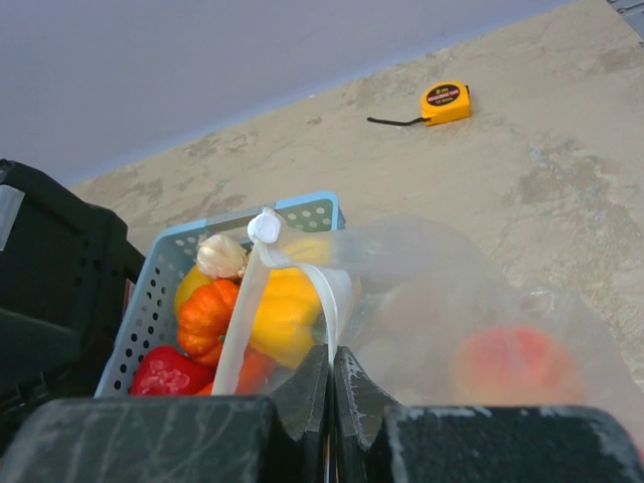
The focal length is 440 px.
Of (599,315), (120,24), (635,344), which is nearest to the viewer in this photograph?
(635,344)

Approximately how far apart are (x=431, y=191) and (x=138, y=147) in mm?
550

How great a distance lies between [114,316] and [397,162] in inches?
13.40

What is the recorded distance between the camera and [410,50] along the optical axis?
63.4 centimetres

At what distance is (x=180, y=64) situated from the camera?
2.177ft

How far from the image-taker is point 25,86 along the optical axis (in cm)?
69.5

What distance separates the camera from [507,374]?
29.8cm

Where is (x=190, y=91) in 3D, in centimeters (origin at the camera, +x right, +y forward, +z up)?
(-20.6, 69.6, 23.7)

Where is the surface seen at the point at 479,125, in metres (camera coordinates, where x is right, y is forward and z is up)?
(0.181, 0.495, 0.133)

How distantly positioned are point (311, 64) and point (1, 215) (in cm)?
45.8

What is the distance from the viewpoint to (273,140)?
64.3cm

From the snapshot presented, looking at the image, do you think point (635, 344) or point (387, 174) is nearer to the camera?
point (635, 344)

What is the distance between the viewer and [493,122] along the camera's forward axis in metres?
0.49

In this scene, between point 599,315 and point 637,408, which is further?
point 599,315

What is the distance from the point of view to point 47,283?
367 mm

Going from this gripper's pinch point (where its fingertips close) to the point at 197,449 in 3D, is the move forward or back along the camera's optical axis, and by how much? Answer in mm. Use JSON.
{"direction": "back", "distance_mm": 114}

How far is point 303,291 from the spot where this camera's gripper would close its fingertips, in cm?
19.7

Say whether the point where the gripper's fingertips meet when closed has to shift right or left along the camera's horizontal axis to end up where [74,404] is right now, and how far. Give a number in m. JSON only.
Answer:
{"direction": "left", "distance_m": 0.022}

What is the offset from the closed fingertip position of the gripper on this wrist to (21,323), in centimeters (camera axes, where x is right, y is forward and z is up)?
(-13.9, 5.4, 0.1)

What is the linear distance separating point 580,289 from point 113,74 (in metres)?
0.69

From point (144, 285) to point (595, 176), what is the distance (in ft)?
1.45

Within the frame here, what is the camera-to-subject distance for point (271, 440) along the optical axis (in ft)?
0.13

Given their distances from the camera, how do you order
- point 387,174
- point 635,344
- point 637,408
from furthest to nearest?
point 387,174 > point 635,344 > point 637,408

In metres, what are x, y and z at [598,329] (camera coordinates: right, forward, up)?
(0.207, 0.317, -0.066)

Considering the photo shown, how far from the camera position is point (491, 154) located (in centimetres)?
46.1

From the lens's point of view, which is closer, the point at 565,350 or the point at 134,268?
the point at 565,350

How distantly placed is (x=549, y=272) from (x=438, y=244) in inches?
3.93
